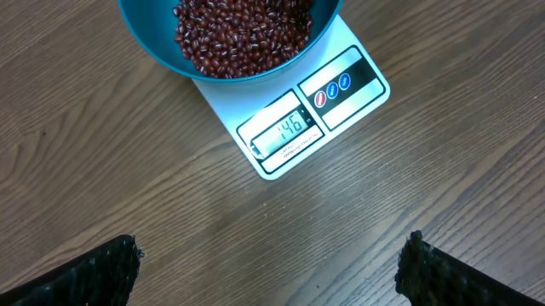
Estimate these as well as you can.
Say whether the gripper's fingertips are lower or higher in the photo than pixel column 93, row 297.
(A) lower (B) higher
(B)
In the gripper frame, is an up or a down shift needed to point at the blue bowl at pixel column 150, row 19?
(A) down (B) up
(B)
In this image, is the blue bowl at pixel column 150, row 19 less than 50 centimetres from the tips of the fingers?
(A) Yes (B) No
(A)
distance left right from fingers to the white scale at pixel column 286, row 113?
Right 0.5 inches.
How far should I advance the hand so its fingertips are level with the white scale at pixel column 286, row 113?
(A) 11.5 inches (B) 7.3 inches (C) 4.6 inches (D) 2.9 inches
(B)
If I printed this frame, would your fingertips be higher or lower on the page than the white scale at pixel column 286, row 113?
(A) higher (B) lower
(B)
